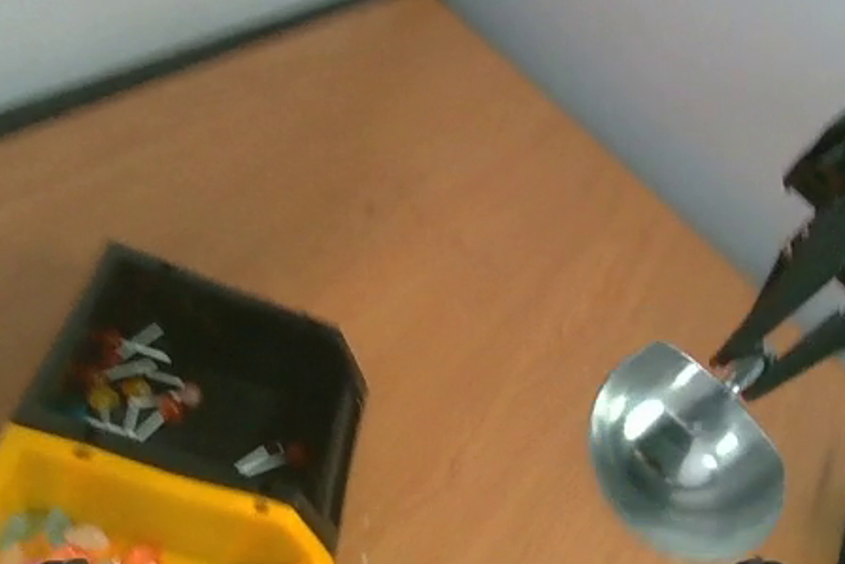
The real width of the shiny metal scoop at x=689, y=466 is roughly 6 cm.
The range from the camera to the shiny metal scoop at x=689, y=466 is 25 cm.
